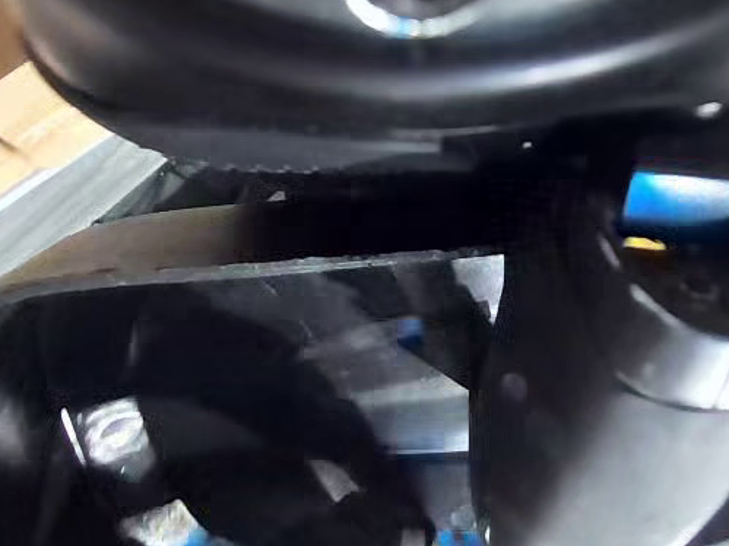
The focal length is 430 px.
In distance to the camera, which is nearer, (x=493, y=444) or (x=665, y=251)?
(x=665, y=251)

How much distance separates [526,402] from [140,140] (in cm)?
6.9

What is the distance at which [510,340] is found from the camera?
7.2cm

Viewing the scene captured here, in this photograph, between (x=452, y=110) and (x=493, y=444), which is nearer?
(x=452, y=110)

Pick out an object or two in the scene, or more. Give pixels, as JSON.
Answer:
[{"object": "black plastic housing", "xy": [224, 383]}]

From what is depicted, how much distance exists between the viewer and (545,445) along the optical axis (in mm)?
63

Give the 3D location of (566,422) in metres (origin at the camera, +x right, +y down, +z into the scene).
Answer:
(0.028, 0.021, 0.059)

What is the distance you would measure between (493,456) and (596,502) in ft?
0.06

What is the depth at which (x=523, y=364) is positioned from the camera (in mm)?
67

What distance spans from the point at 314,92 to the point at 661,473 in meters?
0.06

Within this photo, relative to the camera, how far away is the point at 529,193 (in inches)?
2.46

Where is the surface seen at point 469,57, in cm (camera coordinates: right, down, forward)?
(1.1, -2.3, 4.5)

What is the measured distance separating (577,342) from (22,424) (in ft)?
0.63

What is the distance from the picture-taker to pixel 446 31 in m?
0.04

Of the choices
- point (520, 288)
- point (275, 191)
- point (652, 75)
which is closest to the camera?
point (652, 75)

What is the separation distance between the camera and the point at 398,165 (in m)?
0.06

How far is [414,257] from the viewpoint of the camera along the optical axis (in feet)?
0.27

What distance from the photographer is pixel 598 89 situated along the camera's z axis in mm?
44
